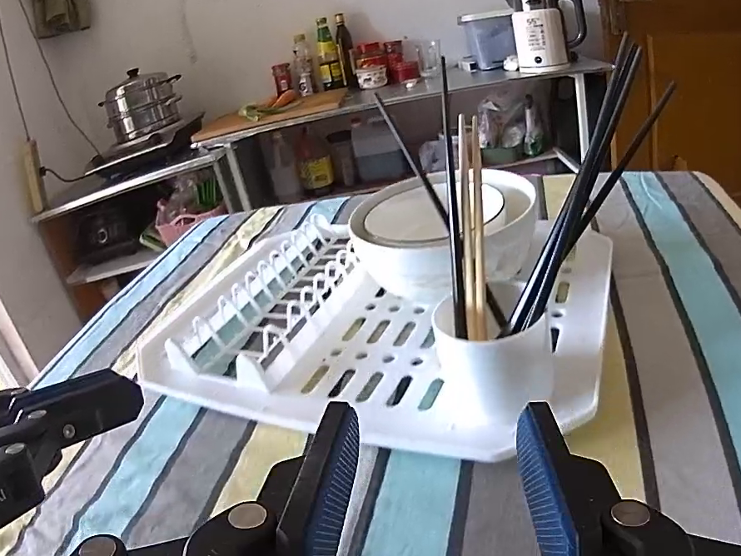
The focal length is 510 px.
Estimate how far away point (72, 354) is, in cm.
46.7
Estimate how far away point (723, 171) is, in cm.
157.9
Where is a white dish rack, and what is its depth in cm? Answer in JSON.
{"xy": [319, 325], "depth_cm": 41.4}
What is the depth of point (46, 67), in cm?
130.4
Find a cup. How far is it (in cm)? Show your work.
Location: (489, 378)
Endpoints: (436, 353), (552, 375)
Size in the image = sqrt((552 - 436)**2 + (375 - 353)**2) = 118 px
Actual size ~ 6.8 cm
Distance = focal length * actual size / size in the image = 510 * 6.8 / 118 = 29.4 cm
